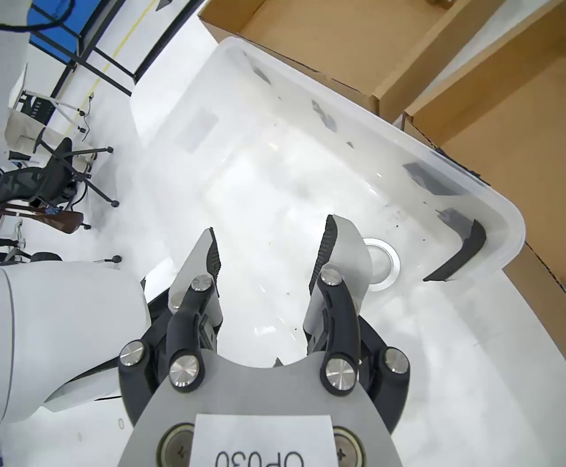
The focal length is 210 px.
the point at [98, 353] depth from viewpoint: 29.5 centimeters
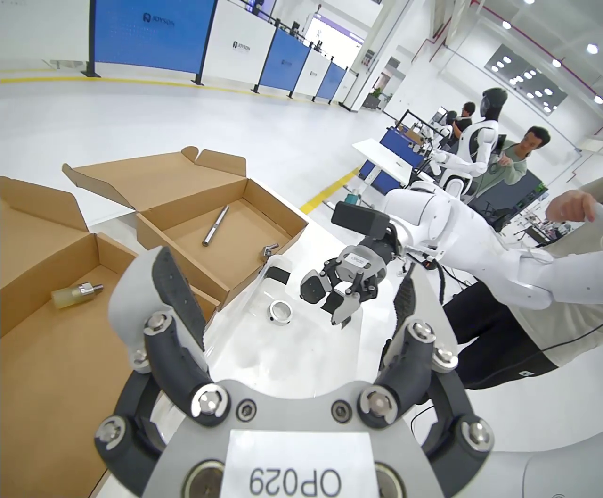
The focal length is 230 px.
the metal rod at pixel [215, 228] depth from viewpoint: 50.7 centimeters
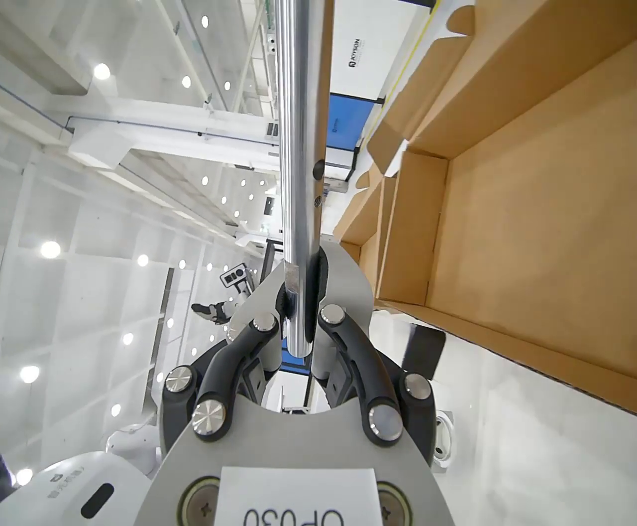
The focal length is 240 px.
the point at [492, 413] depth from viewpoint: 19.0 centimeters
